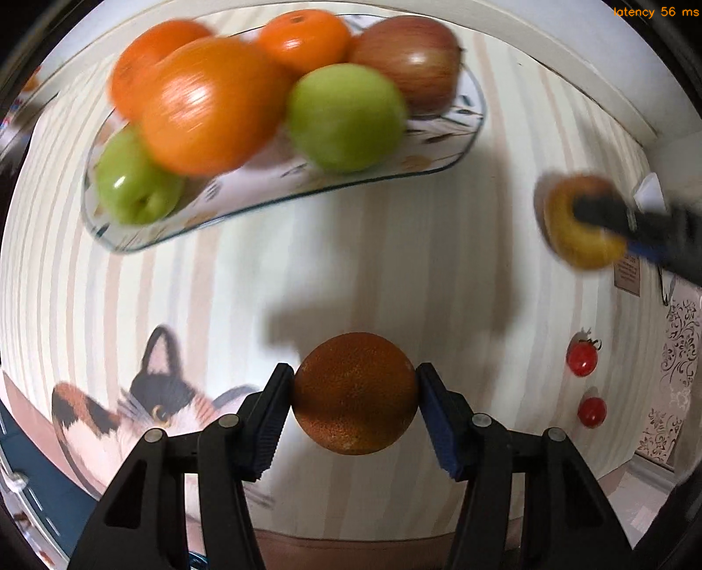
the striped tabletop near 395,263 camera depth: 15.0 cm.
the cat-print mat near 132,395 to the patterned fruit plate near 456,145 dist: 27.4 cm.
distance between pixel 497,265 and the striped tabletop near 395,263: 6.8 cm.
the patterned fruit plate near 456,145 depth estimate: 12.9 cm.
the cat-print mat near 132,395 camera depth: 13.9 cm.
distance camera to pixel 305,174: 13.9 cm.
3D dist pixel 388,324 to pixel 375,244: 4.5 cm.
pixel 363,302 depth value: 14.9 cm.
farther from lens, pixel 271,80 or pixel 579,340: Pixel 579,340.
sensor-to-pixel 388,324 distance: 14.9 cm.
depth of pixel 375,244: 14.9 cm.
